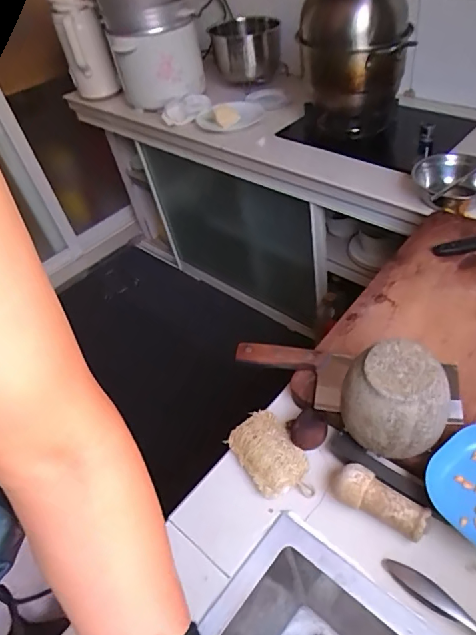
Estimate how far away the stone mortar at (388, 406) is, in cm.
52.5
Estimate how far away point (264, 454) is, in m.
0.553
